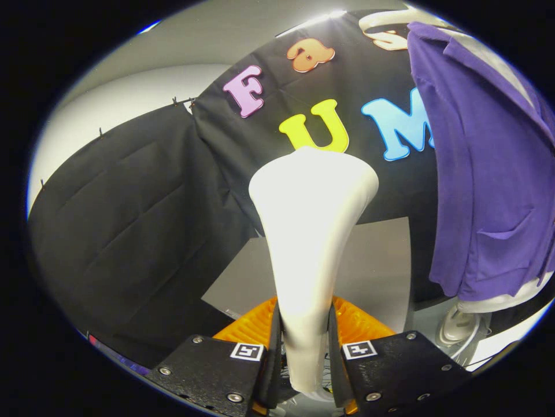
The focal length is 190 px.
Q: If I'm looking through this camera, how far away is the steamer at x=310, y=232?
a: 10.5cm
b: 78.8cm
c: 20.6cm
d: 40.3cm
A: a
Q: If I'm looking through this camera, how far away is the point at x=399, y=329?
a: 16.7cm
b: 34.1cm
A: a
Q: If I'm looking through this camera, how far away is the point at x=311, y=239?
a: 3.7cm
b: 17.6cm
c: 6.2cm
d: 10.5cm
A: d
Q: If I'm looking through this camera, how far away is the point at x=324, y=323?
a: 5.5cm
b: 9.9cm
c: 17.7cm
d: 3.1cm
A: b
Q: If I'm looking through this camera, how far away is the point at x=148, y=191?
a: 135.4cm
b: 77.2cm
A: b
